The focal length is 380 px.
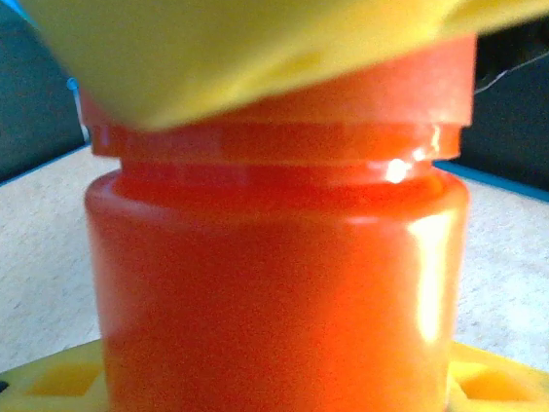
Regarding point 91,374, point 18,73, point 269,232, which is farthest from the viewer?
point 18,73

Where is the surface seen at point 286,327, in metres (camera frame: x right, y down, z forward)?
(0.001, 0.015, 0.046)

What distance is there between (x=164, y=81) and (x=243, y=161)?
0.01 meters

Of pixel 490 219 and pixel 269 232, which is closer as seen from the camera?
pixel 269 232

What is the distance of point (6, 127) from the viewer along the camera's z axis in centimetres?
47.7

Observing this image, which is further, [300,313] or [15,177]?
[15,177]

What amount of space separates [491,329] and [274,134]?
15.14 inches

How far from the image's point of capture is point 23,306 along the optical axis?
0.33 meters

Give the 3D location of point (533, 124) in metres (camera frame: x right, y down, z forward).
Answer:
(0.377, -0.119, 0.548)

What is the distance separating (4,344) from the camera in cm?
29.9

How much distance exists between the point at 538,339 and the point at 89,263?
434 millimetres

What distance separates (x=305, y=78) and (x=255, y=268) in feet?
0.07

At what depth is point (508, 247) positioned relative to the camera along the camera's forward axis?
1.480 feet

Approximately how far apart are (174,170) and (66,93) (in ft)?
1.92

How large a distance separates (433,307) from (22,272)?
409 millimetres

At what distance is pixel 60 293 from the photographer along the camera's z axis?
0.34 m

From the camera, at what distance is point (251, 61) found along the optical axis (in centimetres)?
4.2

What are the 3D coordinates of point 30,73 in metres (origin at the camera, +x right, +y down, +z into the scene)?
(-0.314, -0.171, 0.482)

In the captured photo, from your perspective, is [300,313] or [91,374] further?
[91,374]

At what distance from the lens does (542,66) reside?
20.19 inches

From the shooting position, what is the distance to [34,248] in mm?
386

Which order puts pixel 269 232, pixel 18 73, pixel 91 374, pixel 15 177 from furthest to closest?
pixel 15 177 → pixel 18 73 → pixel 91 374 → pixel 269 232

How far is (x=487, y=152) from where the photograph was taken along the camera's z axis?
0.60 m
